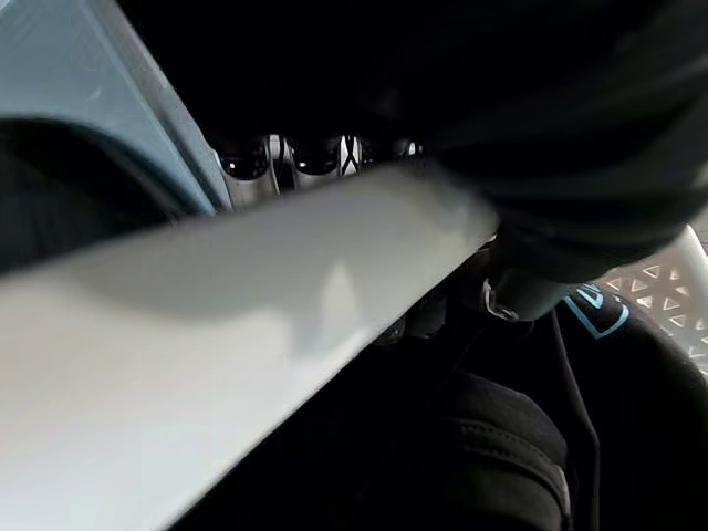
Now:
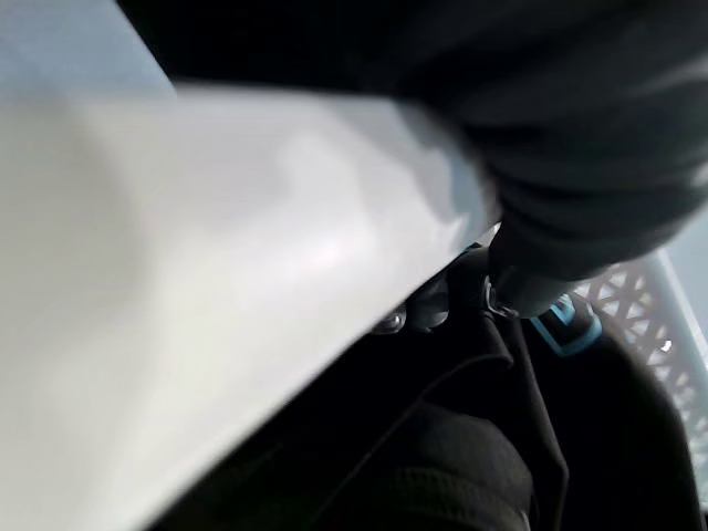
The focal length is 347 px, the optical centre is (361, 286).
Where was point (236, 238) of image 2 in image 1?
out of view
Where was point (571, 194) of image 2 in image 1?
on the gripper
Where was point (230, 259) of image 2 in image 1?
out of view
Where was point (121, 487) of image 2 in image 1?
out of view
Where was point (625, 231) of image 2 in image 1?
on the gripper
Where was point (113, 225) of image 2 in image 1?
out of view
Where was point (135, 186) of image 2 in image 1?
out of view
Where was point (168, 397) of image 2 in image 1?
out of view
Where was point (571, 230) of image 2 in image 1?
on the gripper
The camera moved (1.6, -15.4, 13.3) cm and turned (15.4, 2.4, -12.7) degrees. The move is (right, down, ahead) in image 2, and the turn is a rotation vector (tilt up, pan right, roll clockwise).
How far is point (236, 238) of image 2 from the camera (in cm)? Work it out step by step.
Match in image 1: out of view, so can't triangulate
Estimated depth ≈ 6.0 cm
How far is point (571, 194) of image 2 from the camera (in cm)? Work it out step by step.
Match in image 1: it moves with the camera, so can't triangulate
Estimated depth ≈ 7.6 cm
